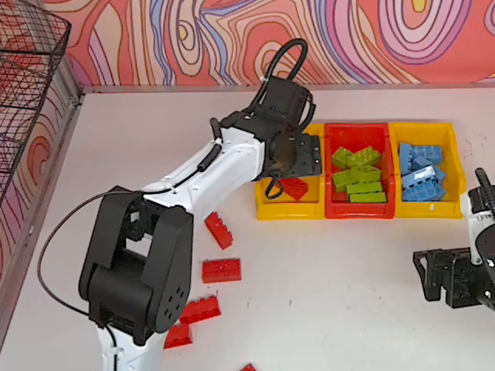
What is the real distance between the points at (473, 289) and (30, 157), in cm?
88.1
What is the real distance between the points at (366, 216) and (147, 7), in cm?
59.9
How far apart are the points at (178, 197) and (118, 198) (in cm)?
5.7
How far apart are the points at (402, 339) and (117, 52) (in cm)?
81.7
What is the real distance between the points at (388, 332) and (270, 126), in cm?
40.2
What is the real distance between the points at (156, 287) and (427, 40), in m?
0.853
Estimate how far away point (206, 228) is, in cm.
101.2
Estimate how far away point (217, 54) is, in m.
1.225
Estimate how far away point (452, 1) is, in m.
1.139
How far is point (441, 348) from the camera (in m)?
0.873
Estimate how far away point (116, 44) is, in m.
1.195
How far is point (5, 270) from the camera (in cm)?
100.9
